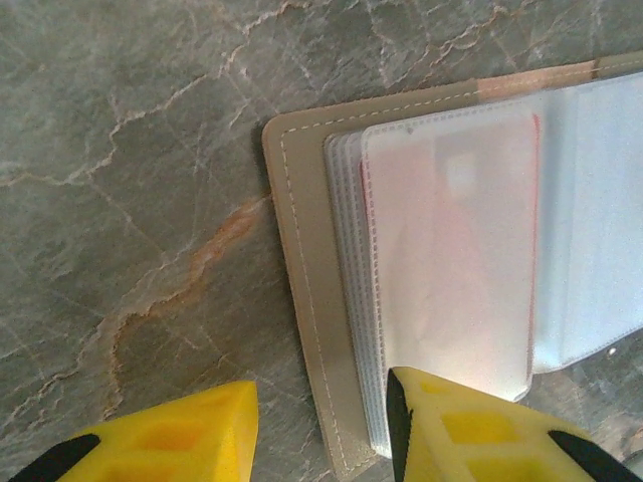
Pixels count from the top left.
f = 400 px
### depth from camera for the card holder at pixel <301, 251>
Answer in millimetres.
101 millimetres

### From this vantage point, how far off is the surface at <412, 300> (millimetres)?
103 millimetres

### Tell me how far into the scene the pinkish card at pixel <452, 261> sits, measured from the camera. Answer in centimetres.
10.5 centimetres

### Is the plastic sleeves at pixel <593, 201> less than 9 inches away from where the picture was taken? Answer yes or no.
Yes

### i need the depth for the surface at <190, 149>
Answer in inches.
3.3 inches

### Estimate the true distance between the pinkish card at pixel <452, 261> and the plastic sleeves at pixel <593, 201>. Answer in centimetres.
5.3 centimetres

